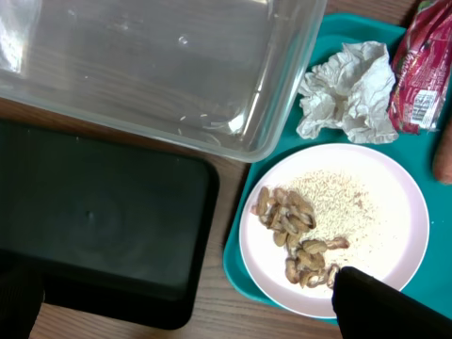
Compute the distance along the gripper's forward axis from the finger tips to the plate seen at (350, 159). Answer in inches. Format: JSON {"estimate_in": 8.2}
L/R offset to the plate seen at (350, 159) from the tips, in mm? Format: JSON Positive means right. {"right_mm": 161}
